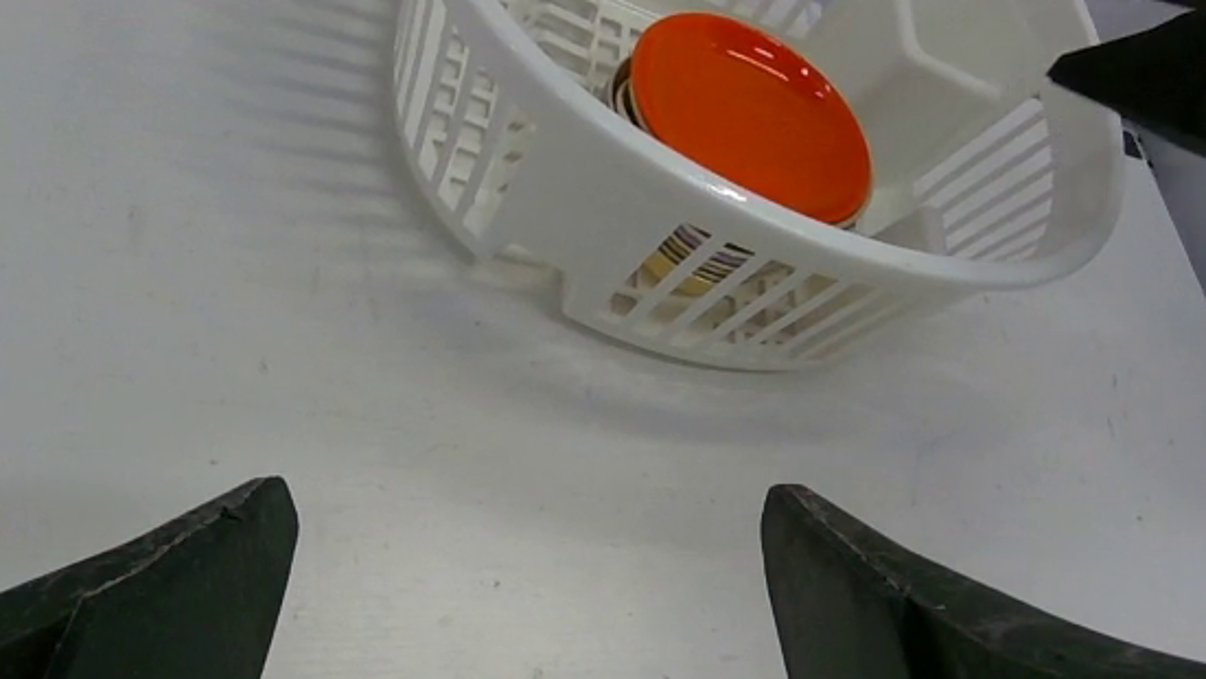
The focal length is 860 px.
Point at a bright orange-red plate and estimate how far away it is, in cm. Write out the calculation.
Position in the image: (751, 84)
Edge pixels: (635, 45), (870, 175)
Size in the image = √((870 - 635)² + (175 - 45)²) = 269 px
Actual size ≈ 15.2 cm
Distance from the camera = focal length × actual size / size in the image = 860 × 15.2 / 269 = 48.6 cm
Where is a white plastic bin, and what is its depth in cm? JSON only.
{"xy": [528, 200], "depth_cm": 39.4}
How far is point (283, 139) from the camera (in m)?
0.458
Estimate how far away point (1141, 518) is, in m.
0.594
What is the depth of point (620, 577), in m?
0.428
